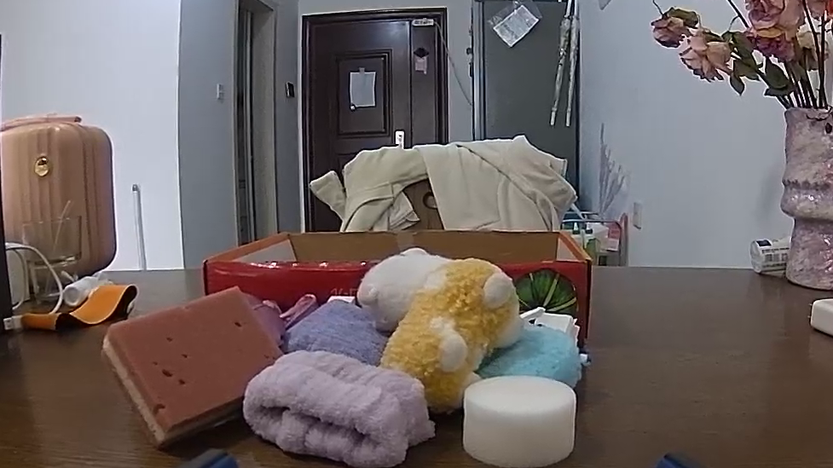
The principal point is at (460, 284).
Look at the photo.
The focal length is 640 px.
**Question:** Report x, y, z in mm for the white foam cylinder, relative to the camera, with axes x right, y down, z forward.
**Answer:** (34, 57, 308)

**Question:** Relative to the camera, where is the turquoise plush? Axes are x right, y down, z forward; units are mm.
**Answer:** (56, 28, 384)

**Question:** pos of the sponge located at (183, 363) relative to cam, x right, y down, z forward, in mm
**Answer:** (-152, 32, 337)

